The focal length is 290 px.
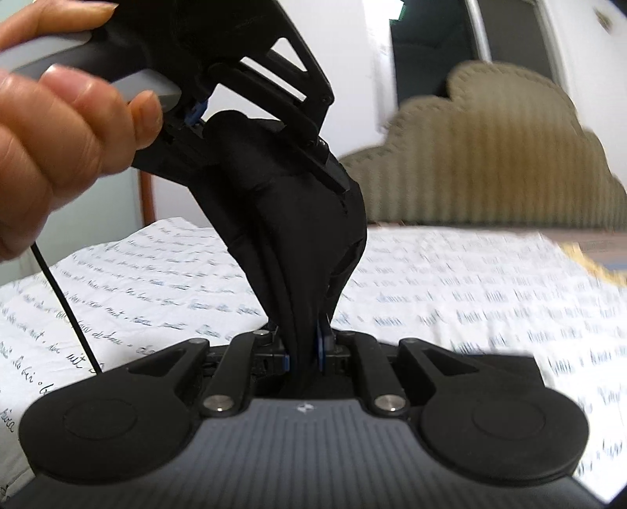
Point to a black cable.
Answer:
(65,305)

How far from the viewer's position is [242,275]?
1.639ft

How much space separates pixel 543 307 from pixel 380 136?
1051mm

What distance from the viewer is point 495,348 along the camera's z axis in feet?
0.832

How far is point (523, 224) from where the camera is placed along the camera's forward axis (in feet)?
3.312

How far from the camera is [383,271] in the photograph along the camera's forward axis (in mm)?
496

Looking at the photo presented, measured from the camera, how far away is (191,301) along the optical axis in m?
0.399

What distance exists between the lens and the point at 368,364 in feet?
0.246

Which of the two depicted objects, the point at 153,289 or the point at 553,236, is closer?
the point at 153,289

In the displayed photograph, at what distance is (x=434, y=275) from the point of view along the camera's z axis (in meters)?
0.466

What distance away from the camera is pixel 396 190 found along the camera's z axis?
110.0 cm

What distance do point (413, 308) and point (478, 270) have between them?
0.697 ft

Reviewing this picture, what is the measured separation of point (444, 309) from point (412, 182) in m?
0.836

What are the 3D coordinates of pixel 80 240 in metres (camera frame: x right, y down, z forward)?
(-1.035, -0.058, 1.025)

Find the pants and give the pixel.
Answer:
(298, 235)

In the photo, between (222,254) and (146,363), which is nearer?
(146,363)

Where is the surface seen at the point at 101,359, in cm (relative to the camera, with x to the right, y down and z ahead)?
(-22.5, 11.4, 24.2)

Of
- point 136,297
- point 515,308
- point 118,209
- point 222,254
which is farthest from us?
point 118,209

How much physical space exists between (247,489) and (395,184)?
1157 mm
